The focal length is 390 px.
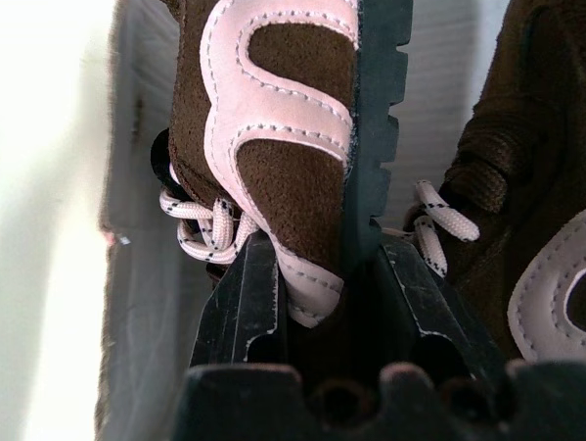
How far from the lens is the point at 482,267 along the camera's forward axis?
0.305ft

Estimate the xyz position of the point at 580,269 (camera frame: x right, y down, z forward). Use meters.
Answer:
(0.061, 0.011, 0.081)

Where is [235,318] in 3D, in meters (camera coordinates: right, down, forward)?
(-0.009, 0.016, 0.062)

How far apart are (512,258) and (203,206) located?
76 mm

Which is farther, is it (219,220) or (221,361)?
(219,220)

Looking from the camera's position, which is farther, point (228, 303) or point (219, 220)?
point (219, 220)

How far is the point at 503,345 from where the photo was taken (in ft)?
0.29

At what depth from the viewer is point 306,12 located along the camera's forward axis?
2.83 inches

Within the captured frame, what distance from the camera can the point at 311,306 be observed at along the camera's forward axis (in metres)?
0.07

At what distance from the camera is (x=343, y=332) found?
74mm

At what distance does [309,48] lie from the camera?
2.83 inches

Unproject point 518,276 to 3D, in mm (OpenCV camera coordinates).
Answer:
(53, 13, 90)

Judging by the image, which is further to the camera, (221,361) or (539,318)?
(539,318)

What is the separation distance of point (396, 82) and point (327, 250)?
36 millimetres

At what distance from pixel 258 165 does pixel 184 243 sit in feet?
0.14

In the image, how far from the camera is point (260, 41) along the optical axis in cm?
7.3

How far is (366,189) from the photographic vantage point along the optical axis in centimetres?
7.5

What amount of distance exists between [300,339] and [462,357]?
0.03 metres

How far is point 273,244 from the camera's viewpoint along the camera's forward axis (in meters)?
0.07

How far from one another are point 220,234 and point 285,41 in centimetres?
4.4

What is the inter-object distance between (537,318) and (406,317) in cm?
4.4
